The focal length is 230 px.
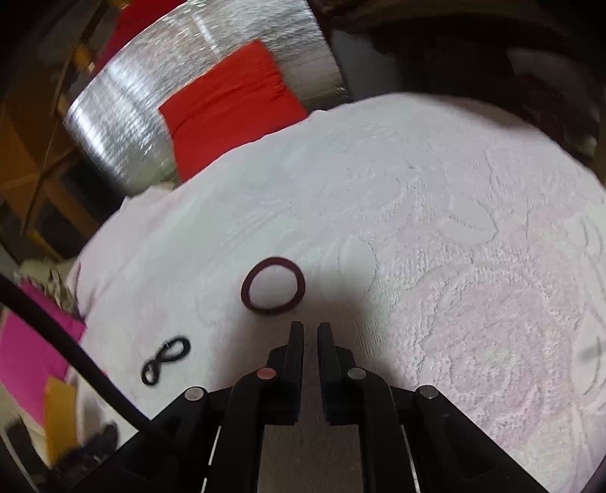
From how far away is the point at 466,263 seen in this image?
0.411 feet

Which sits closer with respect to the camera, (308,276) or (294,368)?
(294,368)

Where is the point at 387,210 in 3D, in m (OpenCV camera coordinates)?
(0.065, -0.046, 0.177)

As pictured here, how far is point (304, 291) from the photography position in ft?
0.531

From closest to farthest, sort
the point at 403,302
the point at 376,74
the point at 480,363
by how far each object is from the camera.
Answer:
the point at 480,363 < the point at 403,302 < the point at 376,74

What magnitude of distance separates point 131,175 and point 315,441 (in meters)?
1.066

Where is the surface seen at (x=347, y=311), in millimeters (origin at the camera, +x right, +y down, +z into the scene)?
(25, 27, 142)

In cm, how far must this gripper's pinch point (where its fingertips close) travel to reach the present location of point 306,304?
2.8

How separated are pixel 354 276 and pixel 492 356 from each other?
103mm

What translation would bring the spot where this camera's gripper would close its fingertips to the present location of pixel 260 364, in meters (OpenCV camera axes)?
(-0.031, 0.026, 0.011)

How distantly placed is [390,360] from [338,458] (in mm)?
61

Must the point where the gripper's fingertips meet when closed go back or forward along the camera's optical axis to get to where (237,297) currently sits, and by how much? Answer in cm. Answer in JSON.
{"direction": "forward", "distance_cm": 5.4}

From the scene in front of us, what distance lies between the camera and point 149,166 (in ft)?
2.342

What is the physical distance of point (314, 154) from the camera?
11.21 inches

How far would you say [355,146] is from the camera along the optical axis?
0.260 meters

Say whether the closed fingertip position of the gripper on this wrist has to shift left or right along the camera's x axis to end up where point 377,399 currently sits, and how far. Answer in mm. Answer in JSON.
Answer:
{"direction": "right", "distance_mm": 21}

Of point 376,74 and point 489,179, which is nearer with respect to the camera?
point 489,179

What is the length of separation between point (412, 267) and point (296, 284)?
81 millimetres

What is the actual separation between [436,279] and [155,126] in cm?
94.6

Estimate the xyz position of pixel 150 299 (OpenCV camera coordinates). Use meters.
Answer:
(-0.200, 0.040, 0.248)

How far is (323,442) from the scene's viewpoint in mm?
98

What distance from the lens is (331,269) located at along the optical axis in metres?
0.164

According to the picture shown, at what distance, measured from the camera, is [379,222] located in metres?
0.173

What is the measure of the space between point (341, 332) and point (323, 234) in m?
0.084

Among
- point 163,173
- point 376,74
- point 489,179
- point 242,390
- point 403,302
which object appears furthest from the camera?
point 163,173

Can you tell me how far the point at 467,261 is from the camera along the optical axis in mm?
126

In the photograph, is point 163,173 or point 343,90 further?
point 163,173
